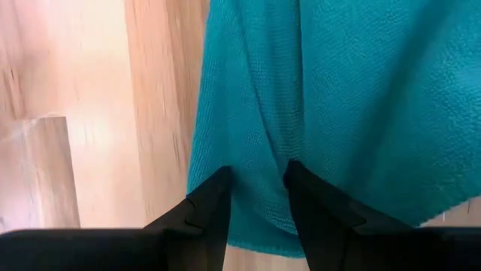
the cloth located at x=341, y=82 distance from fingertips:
5.1 cm.
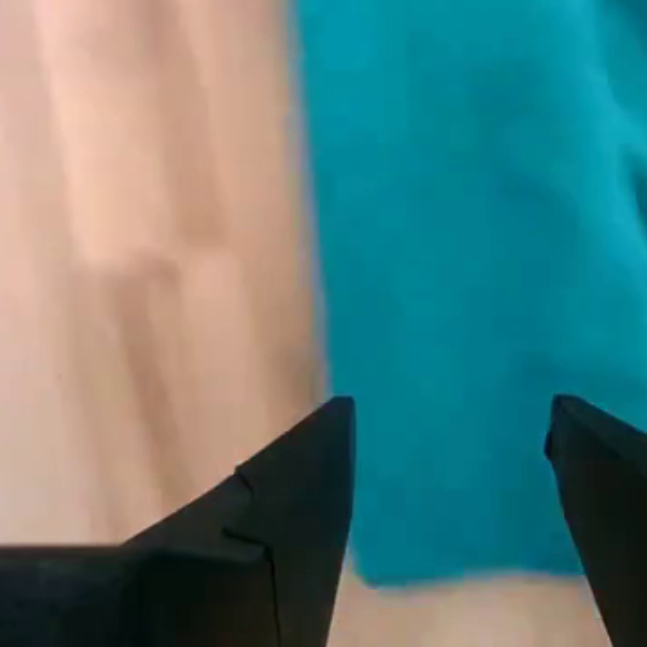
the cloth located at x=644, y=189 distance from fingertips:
10.8 cm.
